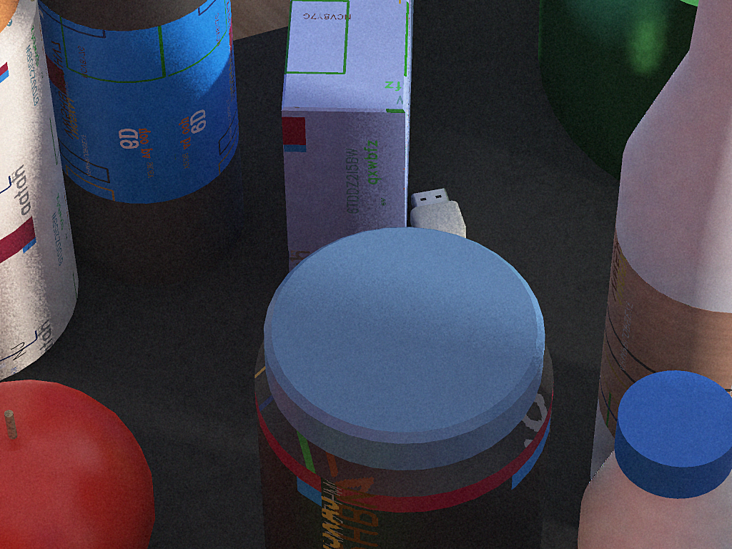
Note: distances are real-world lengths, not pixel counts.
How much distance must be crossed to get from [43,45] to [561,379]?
19.6cm

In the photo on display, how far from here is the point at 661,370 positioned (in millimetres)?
682

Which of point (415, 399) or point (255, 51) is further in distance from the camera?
point (255, 51)

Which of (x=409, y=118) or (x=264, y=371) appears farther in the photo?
(x=409, y=118)

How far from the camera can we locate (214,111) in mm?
771

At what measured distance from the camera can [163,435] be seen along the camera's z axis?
774 mm

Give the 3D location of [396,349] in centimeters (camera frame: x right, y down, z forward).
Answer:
(0.8, 1.9, 62.4)

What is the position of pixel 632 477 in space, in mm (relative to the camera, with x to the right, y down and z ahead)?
(66, 50, 608)

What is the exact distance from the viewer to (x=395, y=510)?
2.045ft

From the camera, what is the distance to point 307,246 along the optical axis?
78.8 centimetres

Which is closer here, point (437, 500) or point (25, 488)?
point (437, 500)

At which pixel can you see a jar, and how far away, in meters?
(403, 398), 0.614 meters

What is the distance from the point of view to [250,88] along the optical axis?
2.869ft

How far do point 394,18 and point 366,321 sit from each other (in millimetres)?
164

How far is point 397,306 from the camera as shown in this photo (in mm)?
634

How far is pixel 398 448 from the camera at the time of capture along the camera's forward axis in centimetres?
60.9

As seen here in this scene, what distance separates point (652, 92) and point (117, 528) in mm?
235

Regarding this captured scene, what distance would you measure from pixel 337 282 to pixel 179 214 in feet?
0.53
